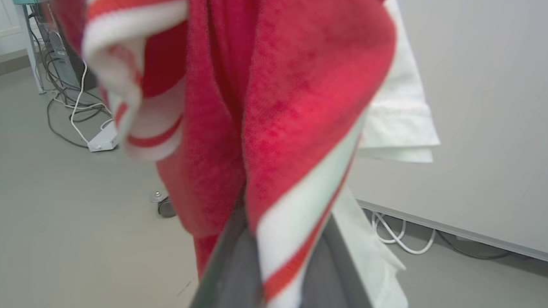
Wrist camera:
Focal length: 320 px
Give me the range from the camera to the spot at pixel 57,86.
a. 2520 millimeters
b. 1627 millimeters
b. 1627 millimeters
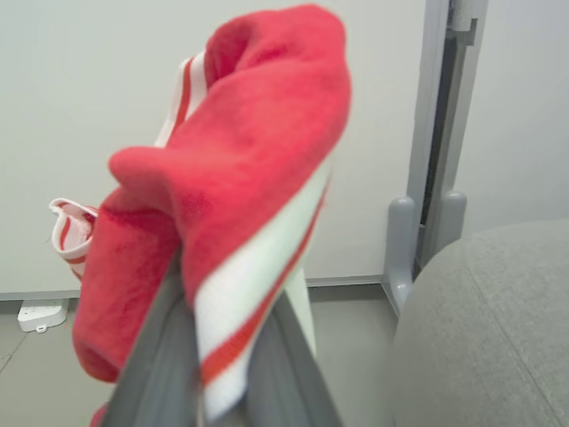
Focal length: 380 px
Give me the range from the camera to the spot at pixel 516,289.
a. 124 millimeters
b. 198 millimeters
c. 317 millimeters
c. 317 millimeters
